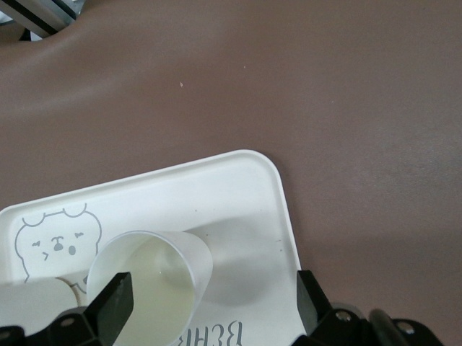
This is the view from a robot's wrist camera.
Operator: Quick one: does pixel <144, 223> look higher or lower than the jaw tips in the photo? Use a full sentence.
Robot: Pixel <144, 223> is higher in the photo.
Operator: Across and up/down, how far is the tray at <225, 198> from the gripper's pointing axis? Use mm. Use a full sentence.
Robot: Aligning the claw with the tray at <225, 198> in gripper coordinates takes 5 millimetres to the right and 26 millimetres up.
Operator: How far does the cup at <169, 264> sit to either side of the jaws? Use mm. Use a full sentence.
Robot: The left/right displacement of the cup at <169, 264> relative to the tool tip is 48 millimetres to the left.
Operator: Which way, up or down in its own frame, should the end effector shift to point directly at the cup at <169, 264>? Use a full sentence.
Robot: To aim directly at the cup at <169, 264>, the end effector must shift, in its own frame, down.
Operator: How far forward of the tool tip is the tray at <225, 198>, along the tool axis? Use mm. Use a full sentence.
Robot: In the gripper's forward direction, the gap from the tips to the tray at <225, 198> measures 97 millimetres.
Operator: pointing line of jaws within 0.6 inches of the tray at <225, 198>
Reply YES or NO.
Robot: NO.
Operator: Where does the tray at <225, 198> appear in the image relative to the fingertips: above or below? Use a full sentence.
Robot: The tray at <225, 198> appears above the fingertips in the image.
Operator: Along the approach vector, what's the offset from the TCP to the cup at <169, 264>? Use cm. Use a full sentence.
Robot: The forward offset of the cup at <169, 264> from the gripper's fingertips along the gripper's pointing direction is 9.4 centimetres.
